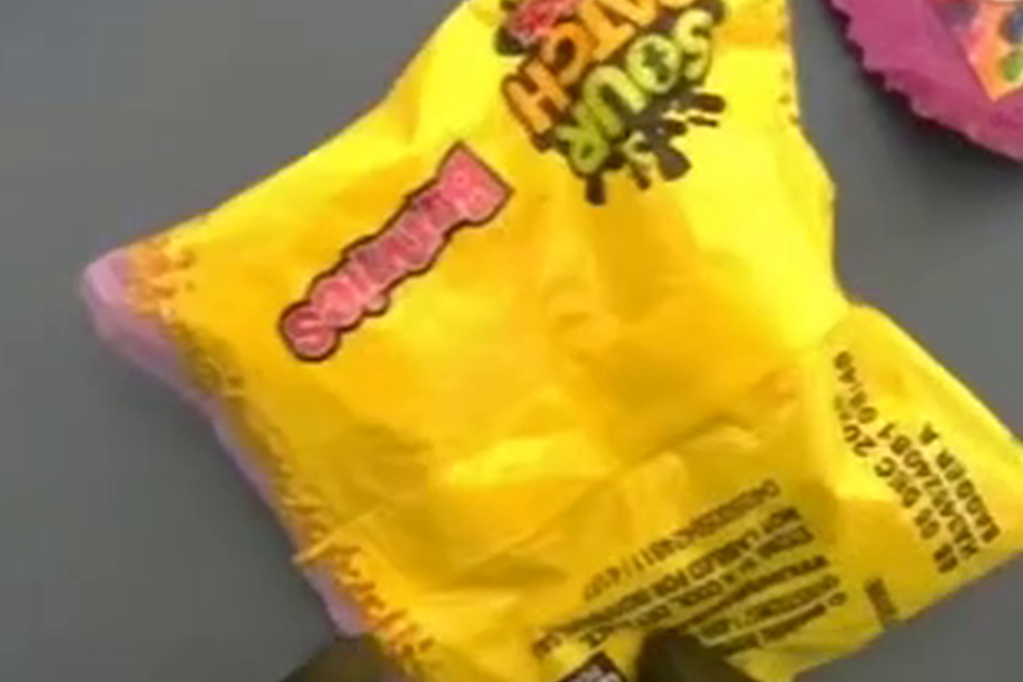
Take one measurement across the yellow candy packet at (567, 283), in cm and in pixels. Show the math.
Physical span ~ 6.8 cm
Endpoints: (411, 69), (836, 653)
Span in the image = sqrt((836 - 411)**2 + (653 - 69)**2) = 722 px
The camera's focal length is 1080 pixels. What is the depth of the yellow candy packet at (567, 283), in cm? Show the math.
Distance from the camera = focal length * physical span / span in the image = 1080 * 6.8 / 722 = 10.2 cm
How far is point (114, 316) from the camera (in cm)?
10.2
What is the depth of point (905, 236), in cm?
11.8
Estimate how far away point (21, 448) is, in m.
0.116
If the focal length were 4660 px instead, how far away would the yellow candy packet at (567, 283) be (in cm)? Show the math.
Distance from the camera = focal length * physical span / span in the image = 4660 * 6.8 / 722 = 43.9 cm
